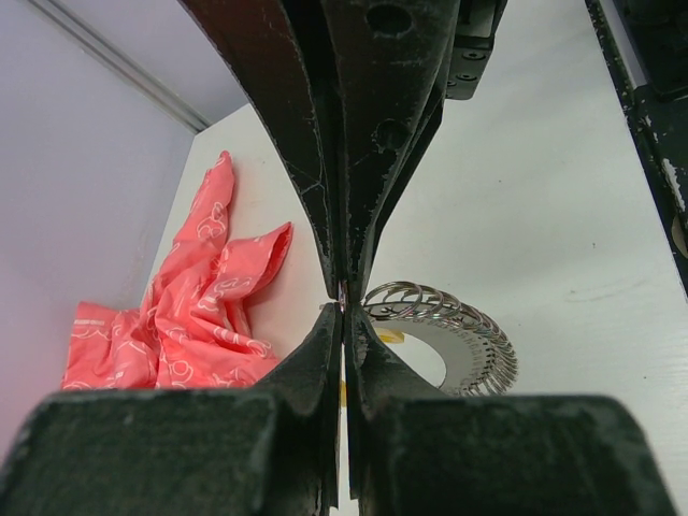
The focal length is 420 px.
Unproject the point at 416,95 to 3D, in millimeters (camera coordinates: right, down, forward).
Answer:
(13, -33, 84)

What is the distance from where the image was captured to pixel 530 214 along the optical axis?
1.164ft

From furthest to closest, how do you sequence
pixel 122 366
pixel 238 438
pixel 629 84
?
pixel 122 366 > pixel 629 84 > pixel 238 438

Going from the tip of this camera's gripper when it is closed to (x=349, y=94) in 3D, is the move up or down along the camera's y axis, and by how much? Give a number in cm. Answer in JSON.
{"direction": "up", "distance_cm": 5.3}

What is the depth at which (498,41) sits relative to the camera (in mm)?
470

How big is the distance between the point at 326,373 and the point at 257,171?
0.60 m

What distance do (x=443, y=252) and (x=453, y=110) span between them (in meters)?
0.18

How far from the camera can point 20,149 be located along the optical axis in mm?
616

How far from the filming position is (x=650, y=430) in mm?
248

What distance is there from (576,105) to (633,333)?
0.700 feet

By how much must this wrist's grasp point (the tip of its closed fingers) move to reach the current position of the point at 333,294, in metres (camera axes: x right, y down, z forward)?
(-0.004, -0.006, 0.003)

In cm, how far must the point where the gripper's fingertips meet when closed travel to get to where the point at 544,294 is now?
22.7

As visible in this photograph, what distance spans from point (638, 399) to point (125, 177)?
79.4cm

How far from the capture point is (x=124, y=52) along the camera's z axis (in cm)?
76.8

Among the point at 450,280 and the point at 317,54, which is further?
the point at 450,280

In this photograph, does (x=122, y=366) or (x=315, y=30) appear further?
(x=122, y=366)

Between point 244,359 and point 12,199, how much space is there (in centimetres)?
46.8

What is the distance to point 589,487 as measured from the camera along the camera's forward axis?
0.03m

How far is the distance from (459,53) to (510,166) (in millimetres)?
300

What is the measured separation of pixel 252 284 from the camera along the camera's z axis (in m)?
0.45

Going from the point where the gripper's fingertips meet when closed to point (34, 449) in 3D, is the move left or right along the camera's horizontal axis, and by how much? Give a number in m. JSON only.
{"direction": "left", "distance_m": 0.021}

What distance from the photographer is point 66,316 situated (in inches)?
24.43

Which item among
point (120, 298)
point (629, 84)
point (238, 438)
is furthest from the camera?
point (120, 298)

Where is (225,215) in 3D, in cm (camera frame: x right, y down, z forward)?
(-18.4, -6.1, 61.4)

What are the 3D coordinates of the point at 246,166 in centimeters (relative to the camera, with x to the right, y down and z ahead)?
(-16.9, -14.8, 68.0)

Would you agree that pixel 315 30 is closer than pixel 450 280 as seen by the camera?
Yes

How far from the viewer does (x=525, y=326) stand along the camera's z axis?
31.7cm
